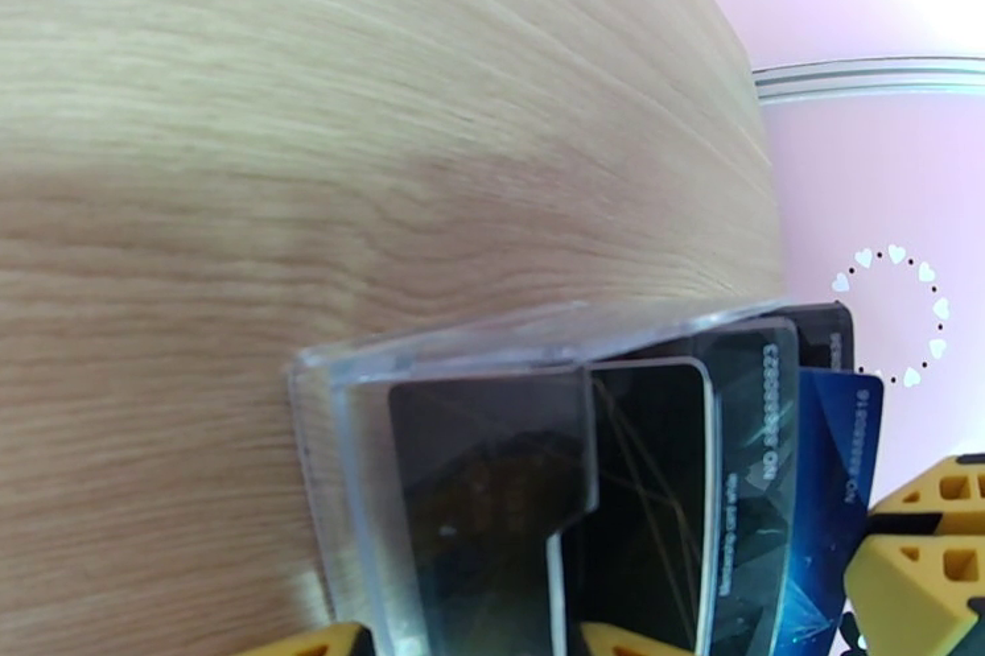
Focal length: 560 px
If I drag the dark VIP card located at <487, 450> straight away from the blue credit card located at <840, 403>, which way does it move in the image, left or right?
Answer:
left
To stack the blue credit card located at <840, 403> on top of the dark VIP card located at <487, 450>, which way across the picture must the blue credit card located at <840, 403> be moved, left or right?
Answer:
left
